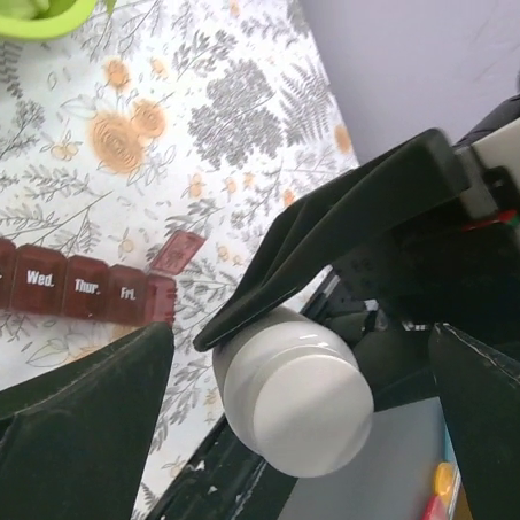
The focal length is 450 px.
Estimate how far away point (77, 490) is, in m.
0.090
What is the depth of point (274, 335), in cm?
15.4
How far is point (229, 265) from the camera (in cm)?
42.2
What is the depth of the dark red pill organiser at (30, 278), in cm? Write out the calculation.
Actual span: about 3.6 cm
Edges: (53, 315), (63, 256)
Span in pixels = sqrt((63 - 53)^2 + (315 - 256)^2) = 60 px
Distance from the camera = focal length * actual span / span in pixels = 450 * 3.6 / 60 = 27.0 cm
